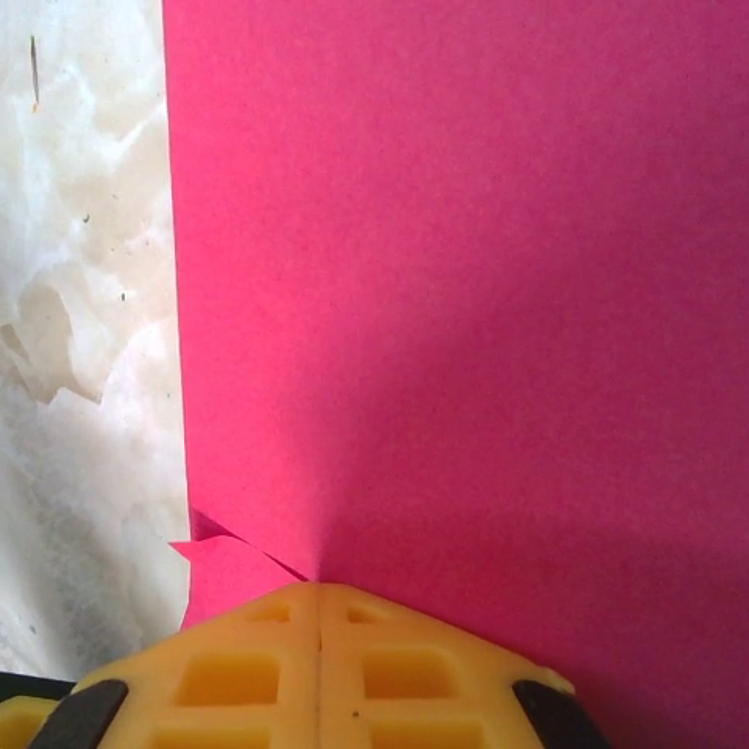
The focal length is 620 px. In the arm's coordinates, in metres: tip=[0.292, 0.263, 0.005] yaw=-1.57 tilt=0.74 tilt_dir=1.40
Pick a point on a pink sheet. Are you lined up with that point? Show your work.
Pink sheet: pixel (500, 253)
Going straight down, the gripper lands at: (326, 612)
Offset right in the image ≈ 0.025 m
Offset up in the image ≈ 0.057 m
Image right, in the arm's axes = (cos(yaw), sin(yaw)) = (cos(-1.57), sin(-1.57)) = (0.001, -1.000)
Image up, in the arm's axes = (-sin(yaw), cos(yaw)) = (1.000, 0.001)
Move = offset right × image right + offset up × image up = 0.025 × (0.001, -1.000) + 0.057 × (1.000, 0.001) = (0.057, -0.025) m
Goal = tip + move = (0.292, 0.263) + (0.057, -0.025) = (0.349, 0.238) m
Distance to move = √(0.057² + (-0.025)²) = 0.062 m
Lined up (within 0.02 m)? 0.062 ≥ 0.02, so no
